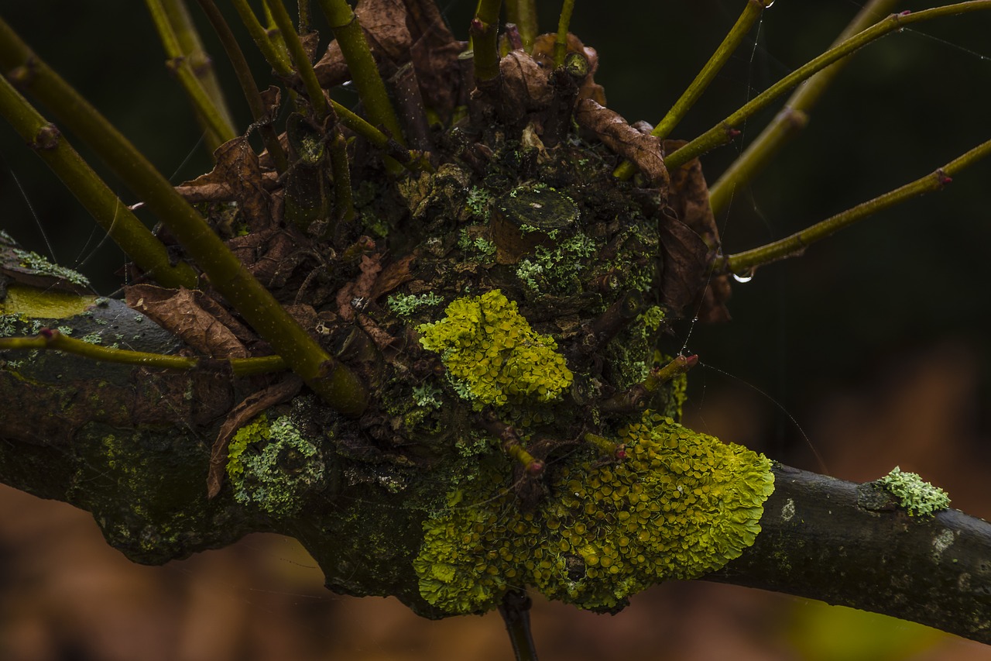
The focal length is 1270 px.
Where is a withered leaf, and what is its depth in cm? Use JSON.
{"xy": [704, 225], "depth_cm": 31.6}
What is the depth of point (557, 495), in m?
0.275
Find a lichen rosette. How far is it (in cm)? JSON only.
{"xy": [601, 525], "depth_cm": 27.3}
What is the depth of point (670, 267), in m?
0.302
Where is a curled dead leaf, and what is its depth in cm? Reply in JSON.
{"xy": [186, 320], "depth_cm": 26.4}
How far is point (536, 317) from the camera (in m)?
0.281
